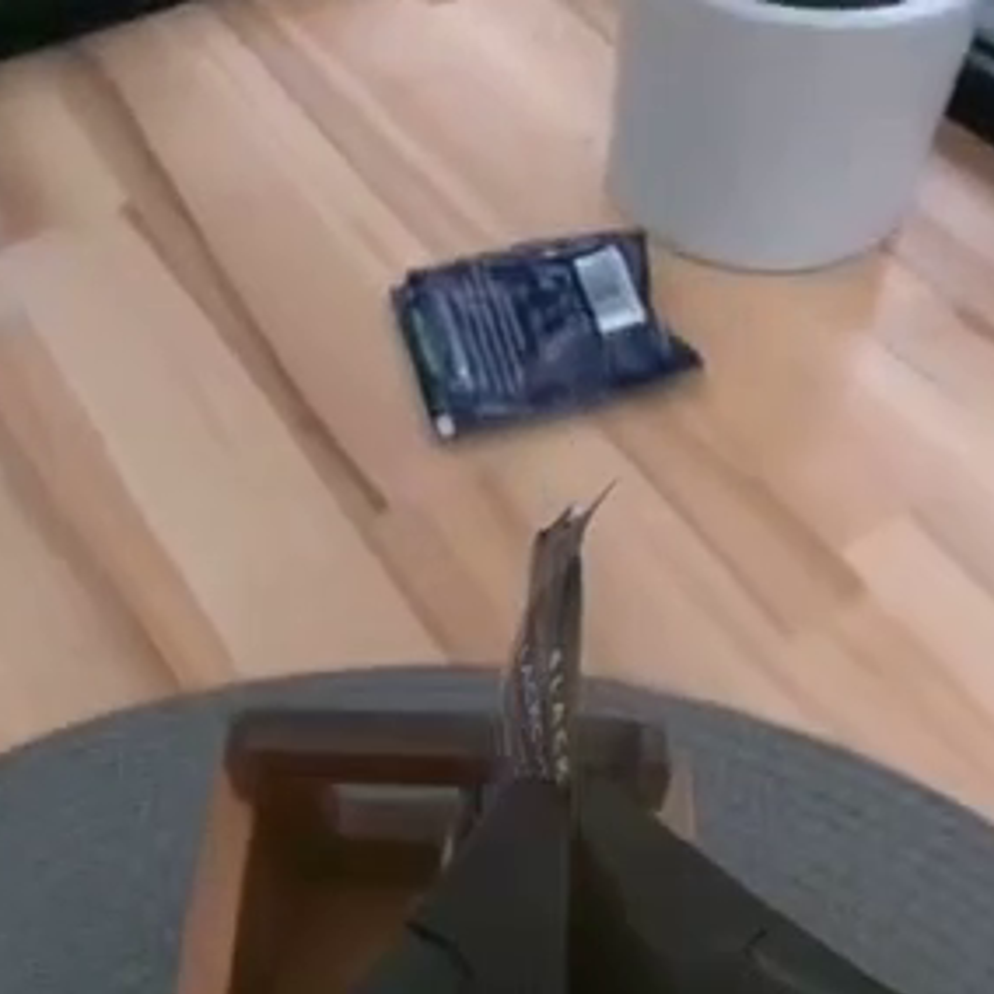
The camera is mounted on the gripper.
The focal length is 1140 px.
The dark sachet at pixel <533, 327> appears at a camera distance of 308 mm.
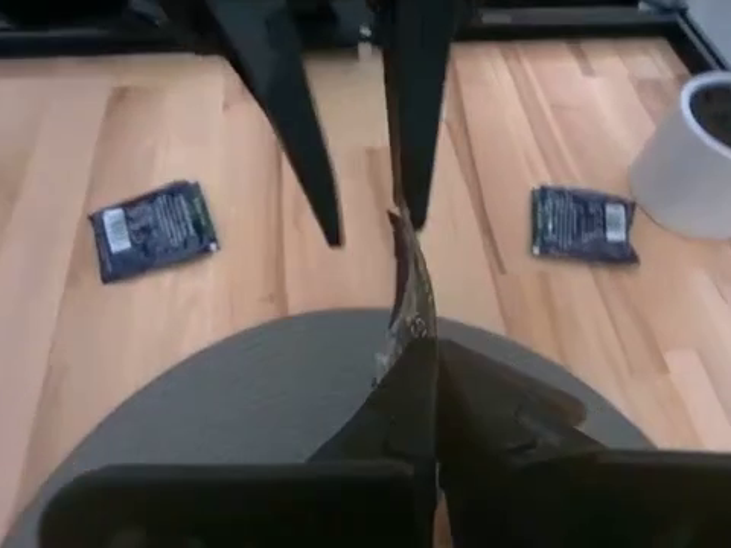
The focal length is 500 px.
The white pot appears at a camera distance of 325 mm.
